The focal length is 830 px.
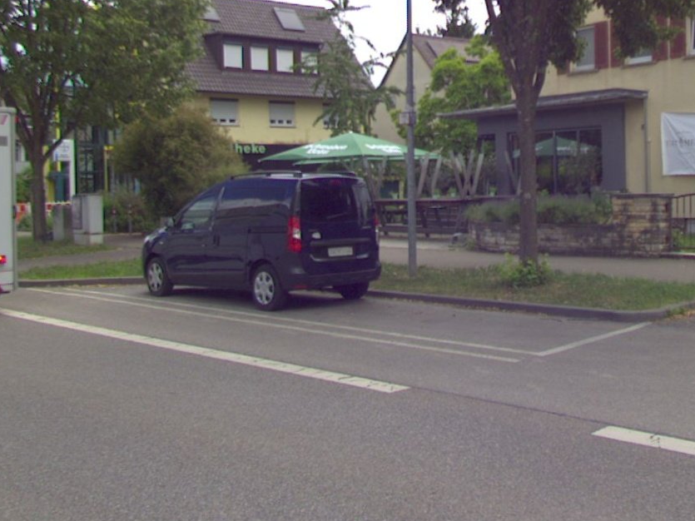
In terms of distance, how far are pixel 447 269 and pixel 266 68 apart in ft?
99.7

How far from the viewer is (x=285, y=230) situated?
36.0 ft

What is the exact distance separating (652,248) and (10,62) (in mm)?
18635

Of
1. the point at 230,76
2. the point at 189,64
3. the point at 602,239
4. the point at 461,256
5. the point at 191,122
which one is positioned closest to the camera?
the point at 602,239

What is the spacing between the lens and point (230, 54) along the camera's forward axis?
4186cm

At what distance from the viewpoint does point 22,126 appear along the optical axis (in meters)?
11.2

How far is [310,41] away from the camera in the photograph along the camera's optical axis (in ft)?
155

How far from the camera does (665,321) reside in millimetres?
9235

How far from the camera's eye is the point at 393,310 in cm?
1115

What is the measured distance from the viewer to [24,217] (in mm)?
11364

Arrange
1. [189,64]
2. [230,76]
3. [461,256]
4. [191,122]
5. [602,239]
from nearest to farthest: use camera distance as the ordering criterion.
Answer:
[602,239] < [461,256] < [189,64] < [191,122] < [230,76]

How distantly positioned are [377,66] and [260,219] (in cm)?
2919

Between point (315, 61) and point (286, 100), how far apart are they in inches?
214

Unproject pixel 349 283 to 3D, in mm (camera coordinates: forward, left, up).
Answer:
(11261, -48, -291)

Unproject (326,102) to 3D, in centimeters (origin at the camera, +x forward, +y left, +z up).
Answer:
(3958, 98, 734)

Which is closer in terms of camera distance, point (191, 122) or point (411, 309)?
point (411, 309)

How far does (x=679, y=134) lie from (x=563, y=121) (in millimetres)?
4039

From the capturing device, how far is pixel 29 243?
37.5ft

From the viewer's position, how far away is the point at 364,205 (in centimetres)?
1164

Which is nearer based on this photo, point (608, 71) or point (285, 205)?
point (285, 205)

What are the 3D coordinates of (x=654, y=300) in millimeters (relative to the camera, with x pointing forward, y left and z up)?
(10114, -3828, -497)

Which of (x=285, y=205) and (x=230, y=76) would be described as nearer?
(x=285, y=205)

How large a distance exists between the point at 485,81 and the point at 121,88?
14.9 m
